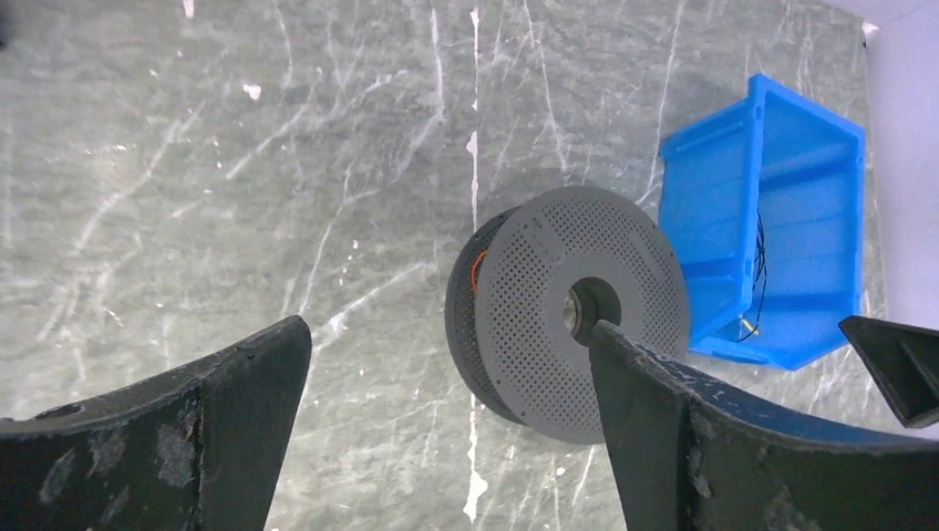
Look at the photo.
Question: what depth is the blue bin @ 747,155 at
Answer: 39.1 cm

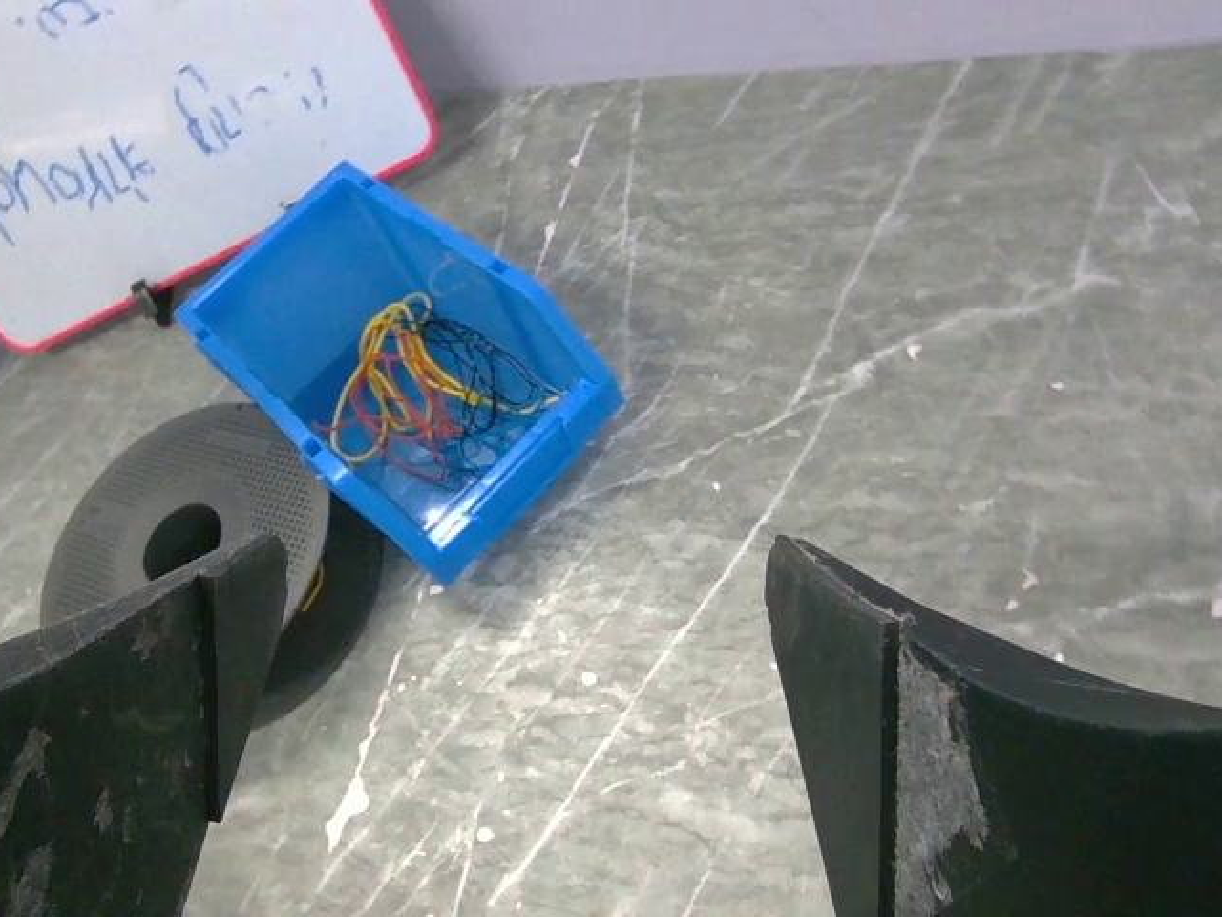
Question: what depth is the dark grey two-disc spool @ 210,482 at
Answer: 51.1 cm

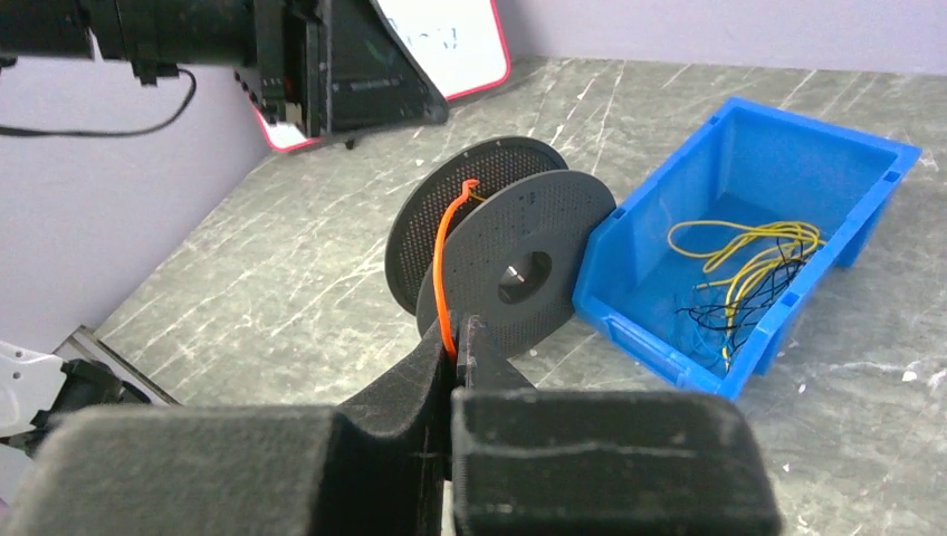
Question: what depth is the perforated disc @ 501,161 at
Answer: 39.9 cm

